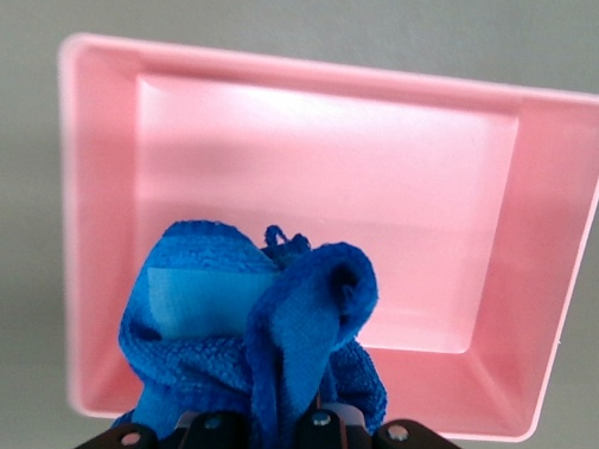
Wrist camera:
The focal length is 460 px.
(1) Does the cloth at (x=246, y=334) or the bin at (x=542, y=288) sit farther from the camera? Reply in plain English.
Solution: Between the cloth at (x=246, y=334) and the bin at (x=542, y=288), the one lying at greater depth is the bin.
(2) Depth-wise, which is further back, the spot at pixel (x=445, y=206) or the spot at pixel (x=336, y=300)? Reply in plain English.
Solution: Comparing the spot at pixel (x=445, y=206) with the spot at pixel (x=336, y=300), the object at greater depth is the spot at pixel (x=445, y=206).
(3) Hey, which is nearer the camera, the spot at pixel (x=307, y=74) or the spot at pixel (x=237, y=278)? Reply in plain English.
Solution: Checking the spot at pixel (x=307, y=74) against the spot at pixel (x=237, y=278), the one with less depth is the spot at pixel (x=237, y=278).
